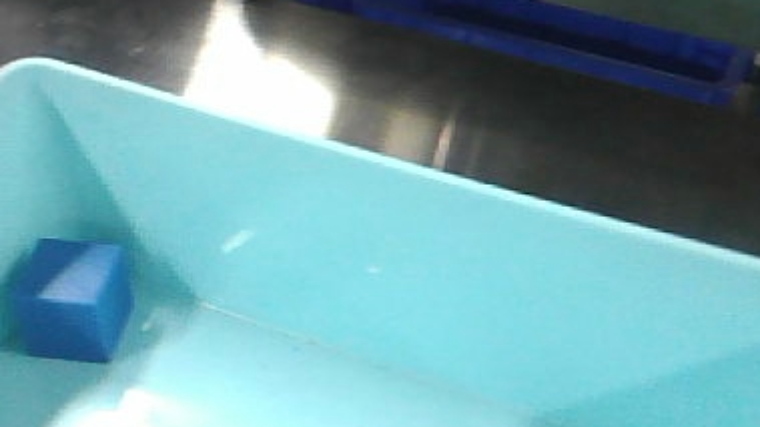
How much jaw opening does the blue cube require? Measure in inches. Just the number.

2.0

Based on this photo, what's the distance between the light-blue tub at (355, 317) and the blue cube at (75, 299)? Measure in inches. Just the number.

4.3

